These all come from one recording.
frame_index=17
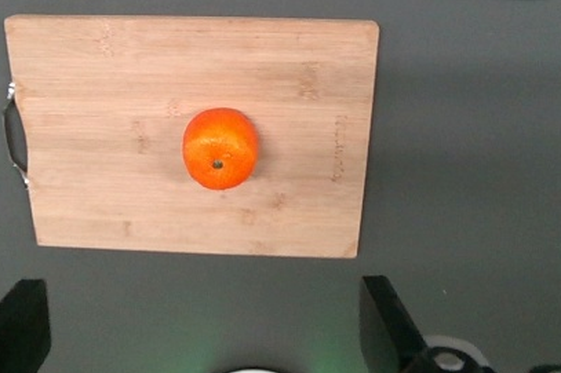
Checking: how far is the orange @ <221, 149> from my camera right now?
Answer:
Close to 44 cm.
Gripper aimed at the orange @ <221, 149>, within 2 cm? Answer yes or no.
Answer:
yes
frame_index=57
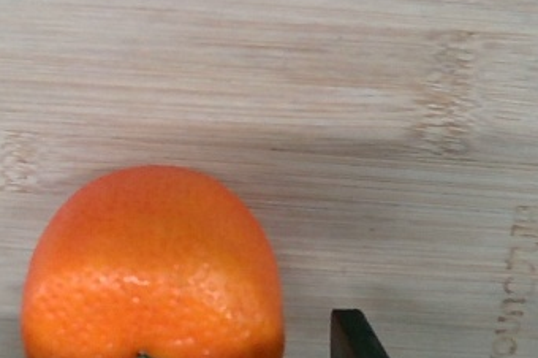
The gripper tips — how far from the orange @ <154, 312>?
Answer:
4 cm.
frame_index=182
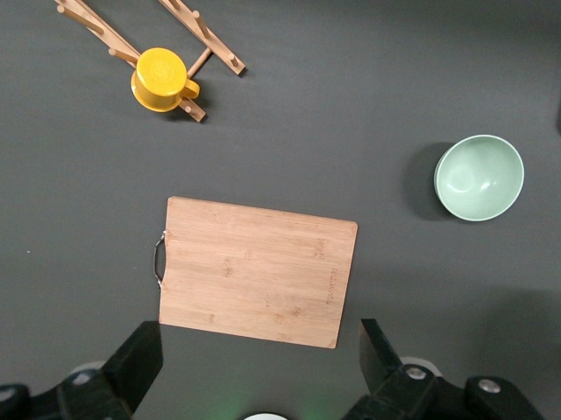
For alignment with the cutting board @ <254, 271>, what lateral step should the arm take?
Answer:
Approximately 4 cm left.
